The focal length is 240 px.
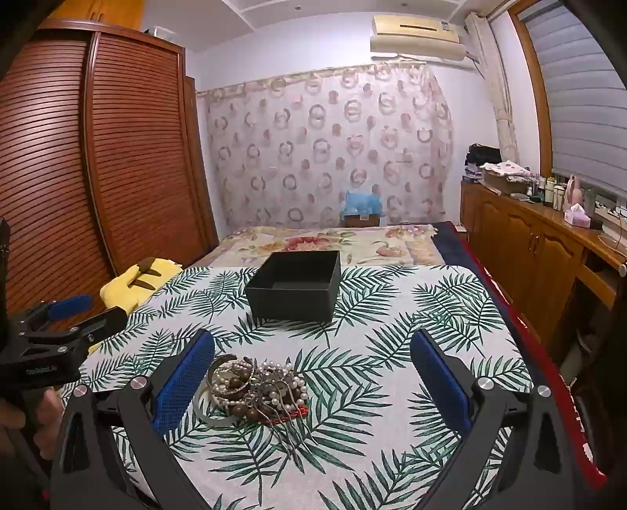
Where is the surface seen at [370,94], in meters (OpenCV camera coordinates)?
(0.514, -1.507, 1.705)

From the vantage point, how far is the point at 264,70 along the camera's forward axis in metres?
1.73

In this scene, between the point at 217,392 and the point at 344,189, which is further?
the point at 344,189

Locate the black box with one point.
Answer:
[296,284]

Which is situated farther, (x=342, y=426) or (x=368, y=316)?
(x=368, y=316)

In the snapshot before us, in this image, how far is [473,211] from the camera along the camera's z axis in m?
1.71

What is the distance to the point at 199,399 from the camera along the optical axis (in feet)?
0.77

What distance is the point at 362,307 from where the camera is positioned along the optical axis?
36.6 cm

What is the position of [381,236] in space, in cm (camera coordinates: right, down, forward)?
(40.8, -16.7, 137.3)

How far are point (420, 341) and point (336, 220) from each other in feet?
7.33

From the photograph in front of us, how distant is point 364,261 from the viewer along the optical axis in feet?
3.76

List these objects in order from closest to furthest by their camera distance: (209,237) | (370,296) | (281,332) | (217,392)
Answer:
(217,392) < (281,332) < (370,296) < (209,237)

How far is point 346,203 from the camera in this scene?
2.17m

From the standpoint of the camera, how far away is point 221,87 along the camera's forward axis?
181.6 centimetres

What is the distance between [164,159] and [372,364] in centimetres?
135.8

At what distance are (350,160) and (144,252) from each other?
1801mm

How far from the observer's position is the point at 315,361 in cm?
28.2

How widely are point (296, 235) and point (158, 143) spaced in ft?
3.34
